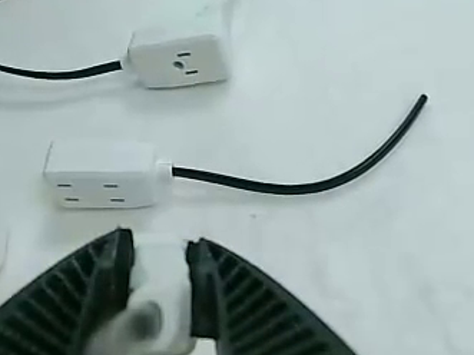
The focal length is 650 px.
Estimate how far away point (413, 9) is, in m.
0.298
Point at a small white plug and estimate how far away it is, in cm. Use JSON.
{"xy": [88, 173], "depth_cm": 27.8}
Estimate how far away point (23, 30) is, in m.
0.372
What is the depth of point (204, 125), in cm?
29.9
